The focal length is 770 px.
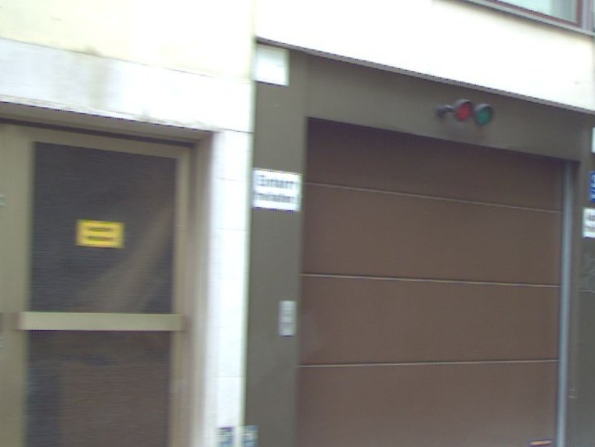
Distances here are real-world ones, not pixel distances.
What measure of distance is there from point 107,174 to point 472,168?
2869 millimetres

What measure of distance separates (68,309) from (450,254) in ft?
9.63

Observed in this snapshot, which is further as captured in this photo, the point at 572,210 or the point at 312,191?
the point at 572,210

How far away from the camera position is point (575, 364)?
20.9 feet

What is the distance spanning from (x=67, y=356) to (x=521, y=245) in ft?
12.2

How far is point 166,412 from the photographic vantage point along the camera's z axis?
4.99 meters

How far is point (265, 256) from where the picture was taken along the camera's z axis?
5.13 metres

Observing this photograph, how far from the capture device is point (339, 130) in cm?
571

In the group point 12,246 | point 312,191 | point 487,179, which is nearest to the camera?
point 12,246

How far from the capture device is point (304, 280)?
17.9 ft

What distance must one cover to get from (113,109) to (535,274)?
372 cm

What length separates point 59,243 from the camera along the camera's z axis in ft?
15.7

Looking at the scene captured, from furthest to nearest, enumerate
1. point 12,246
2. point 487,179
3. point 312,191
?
point 487,179 > point 312,191 > point 12,246

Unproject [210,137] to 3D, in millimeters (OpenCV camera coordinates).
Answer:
(-529, -504, 4946)

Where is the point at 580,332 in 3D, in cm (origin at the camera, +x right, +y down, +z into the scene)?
(243, 90, 637)

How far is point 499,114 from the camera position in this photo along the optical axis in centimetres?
612

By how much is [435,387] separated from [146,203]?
2.60 meters

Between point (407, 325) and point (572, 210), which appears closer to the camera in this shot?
point (407, 325)

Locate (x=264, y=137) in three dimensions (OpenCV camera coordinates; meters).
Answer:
(-0.21, -0.53, 5.10)

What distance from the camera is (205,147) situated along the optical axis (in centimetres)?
510

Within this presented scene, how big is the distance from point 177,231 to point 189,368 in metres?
0.86

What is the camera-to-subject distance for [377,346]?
5.77 m
